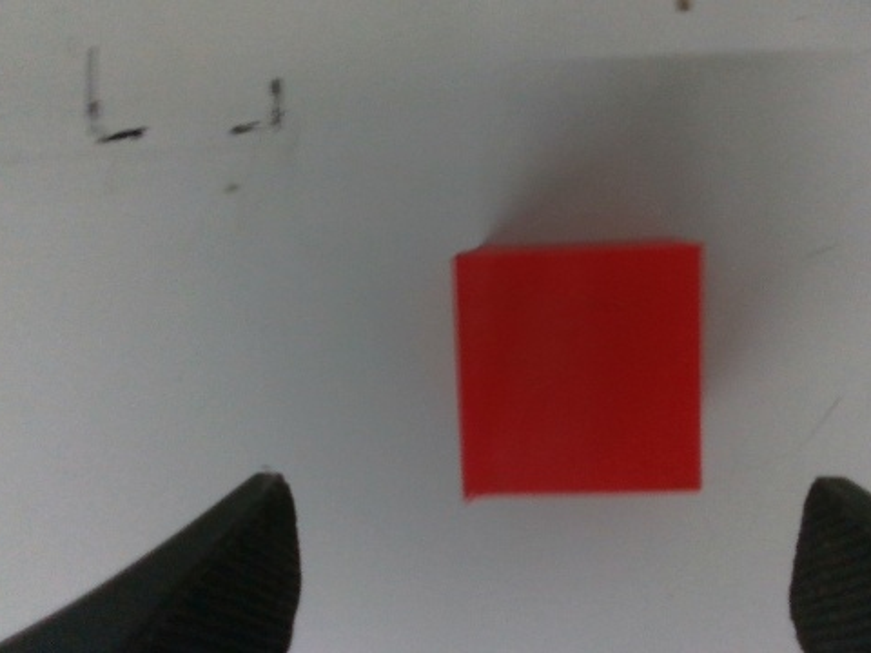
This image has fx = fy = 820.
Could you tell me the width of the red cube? 5.0 cm
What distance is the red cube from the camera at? 16.7 cm
